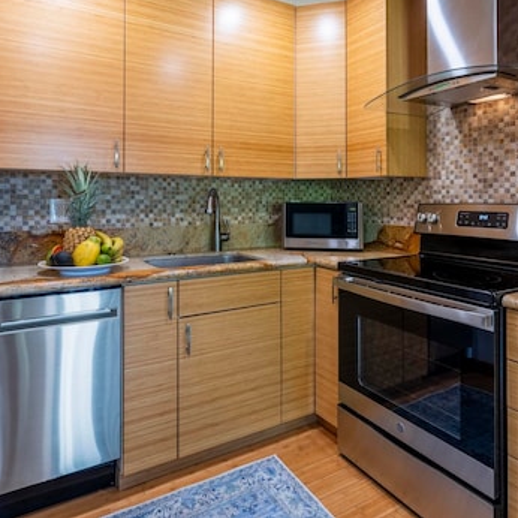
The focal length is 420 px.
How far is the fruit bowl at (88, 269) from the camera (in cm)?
176.2
